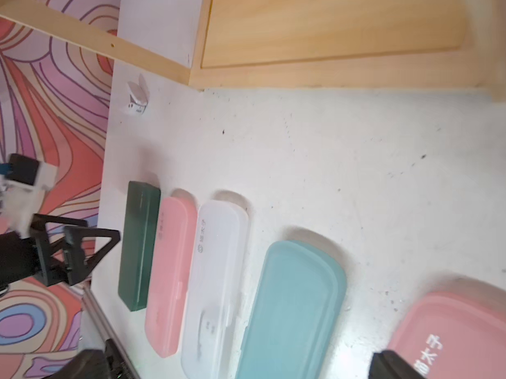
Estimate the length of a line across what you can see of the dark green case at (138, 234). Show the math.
Physical size ≈ 19.9 cm
Opposite edges: (130, 310), (145, 183)
Size in the image = sqrt((145 - 130)^2 + (310 - 183)^2) = 128 px
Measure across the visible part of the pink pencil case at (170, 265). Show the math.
Physical size ≈ 21.9 cm
Opposite edges: (158, 354), (180, 198)
Size in the image = sqrt((180 - 158)^2 + (354 - 198)^2) = 158 px
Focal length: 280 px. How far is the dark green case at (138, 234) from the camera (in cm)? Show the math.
Depth = focal length * physical size / size in the image = 280 * 19.9 / 128 = 43.5 cm
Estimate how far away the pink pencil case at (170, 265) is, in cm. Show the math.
Depth = focal length * physical size / size in the image = 280 * 21.9 / 158 = 38.8 cm
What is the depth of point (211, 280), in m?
0.33
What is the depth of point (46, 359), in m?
0.71
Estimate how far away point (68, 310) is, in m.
0.71
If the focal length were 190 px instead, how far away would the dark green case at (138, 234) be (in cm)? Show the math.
Depth = focal length * physical size / size in the image = 190 * 19.9 / 128 = 29.5 cm
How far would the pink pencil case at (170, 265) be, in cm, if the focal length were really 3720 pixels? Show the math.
Depth = focal length * physical size / size in the image = 3720 * 21.9 / 158 = 515.6 cm
